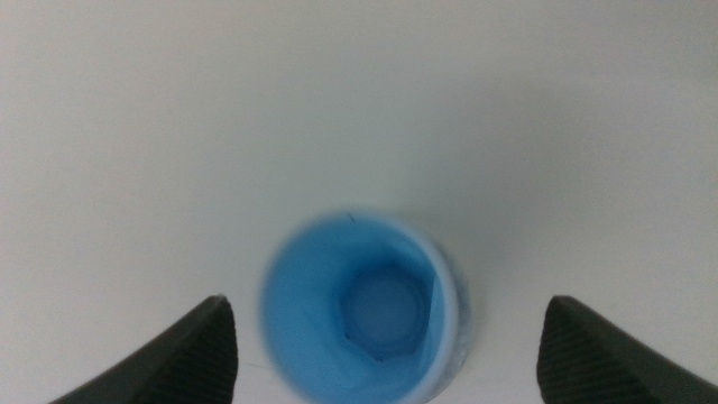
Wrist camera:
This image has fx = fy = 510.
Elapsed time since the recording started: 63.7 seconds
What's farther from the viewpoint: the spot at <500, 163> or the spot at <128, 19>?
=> the spot at <128, 19>
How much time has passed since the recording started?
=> 63.7 seconds
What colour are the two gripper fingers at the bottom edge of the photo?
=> Black
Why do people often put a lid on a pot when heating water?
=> A lid traps heat and steam, so the water boils faster.
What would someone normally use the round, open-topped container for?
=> Holding drinks
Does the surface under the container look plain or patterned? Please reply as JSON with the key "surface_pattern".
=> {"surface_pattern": "plain"}
